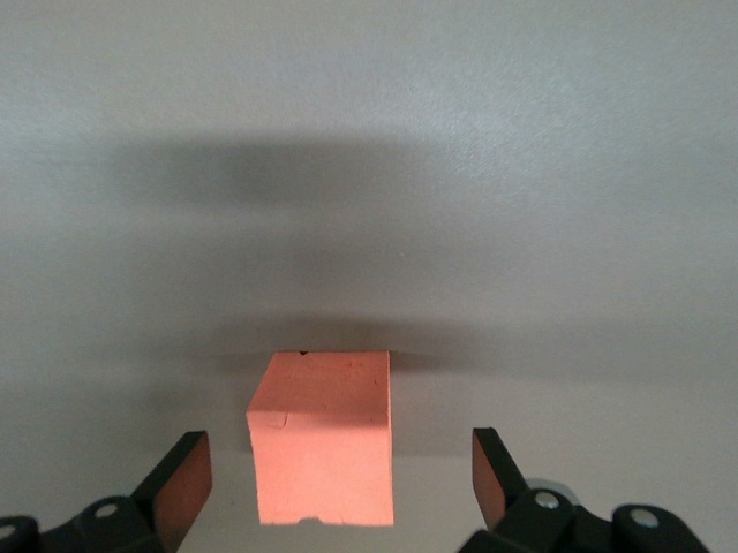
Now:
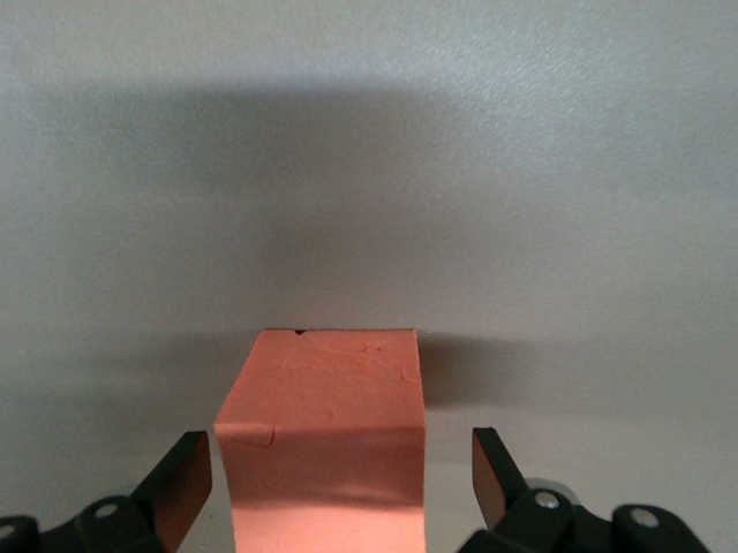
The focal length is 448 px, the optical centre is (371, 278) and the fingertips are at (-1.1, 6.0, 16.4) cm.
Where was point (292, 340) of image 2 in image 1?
[298, 359]
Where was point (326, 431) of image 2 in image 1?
[321, 417]
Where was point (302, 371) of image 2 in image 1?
[305, 379]
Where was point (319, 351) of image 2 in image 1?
[318, 366]
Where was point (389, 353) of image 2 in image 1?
[367, 367]
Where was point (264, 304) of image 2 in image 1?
[277, 330]
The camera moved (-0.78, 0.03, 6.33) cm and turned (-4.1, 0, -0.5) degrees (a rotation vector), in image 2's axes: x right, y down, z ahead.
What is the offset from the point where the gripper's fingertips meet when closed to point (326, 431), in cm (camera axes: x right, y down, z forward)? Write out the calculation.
Same point in image 1: (321, 417)
Lens distortion: small
Without the rotation = (321, 417) rotated by (4.1, 0, 0.5) degrees = (321, 382)
Disparity in y = 382 - 431 = -49 px
Pixels from centre = 382 - 278 = 104 px
Depth = (focal length * move down - pixels from centre * move ahead) / disparity = (448 * 0.03 - 104 * 6.33) / (-49) = (13.44 - 658.32) / (-49) = -644.88 / (-49) = 13.2 cm
Right of the camera = (x - centre x) * depth / focal length = (326 - 371) * 13.2 / 448 = -1.3 cm
Down from the camera = (y - centre y) * depth / focal length = (431 - 278) * 13.2 / 448 = 4.5 cm
From the fingertips = (right, down, depth) - fingertips = (-1.3, 4.5, 13.2) - (-1.1, 6.0, 16.4) = (-0.2, -1.5, -3.2) cm
Between the fingers? no
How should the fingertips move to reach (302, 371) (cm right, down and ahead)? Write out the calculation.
Same point in image 1: (305, 379)
Lens distortion: small
Without the rotation = (305, 379) rotated by (4.1, 0, 0.5) degrees = (305, 345)
Disparity in y = 345 - 371 = -26 px
Pixels from centre = 345 - 278 = 67 px
Depth = (focal length * move down - pixels from centre * move ahead) / disparity = (448 * 0.03 - 67 * 6.33) / (-26) = (13.44 - 424.11) / (-26) = -410.67 / (-26) = 15.8 cm
Right of the camera = (x - centre x) * depth / focal length = (302 - 371) * 15.8 / 448 = -2.4 cm
Down from the camera = (y - centre y) * depth / focal length = (371 - 278) * 15.8 / 448 = 3.3 cm
From the fingertips = (right, down, depth) - fingertips = (-2.4, 3.3, 15.8) - (-1.1, 6.0, 16.4) = (-1.3, -2.7, -0.6) cm
Between the fingers? no
